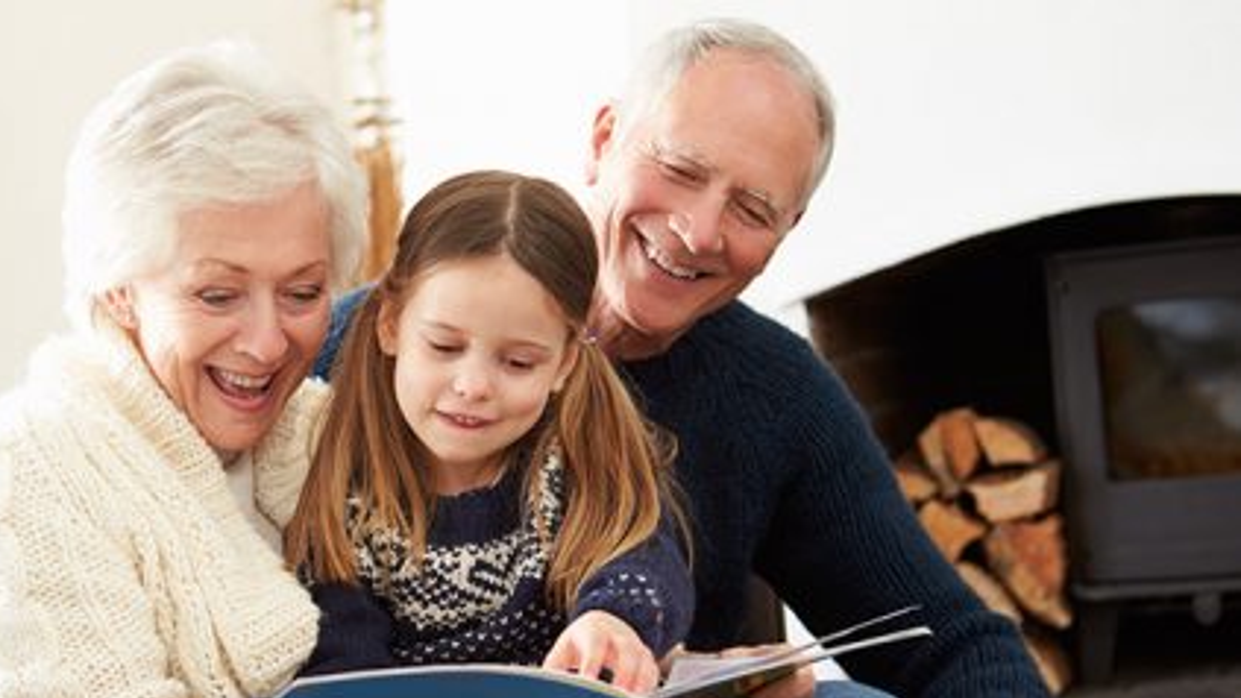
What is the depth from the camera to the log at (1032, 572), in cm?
377.0
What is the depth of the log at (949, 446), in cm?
385.0
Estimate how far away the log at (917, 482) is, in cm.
384.0
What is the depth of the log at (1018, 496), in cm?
375.0
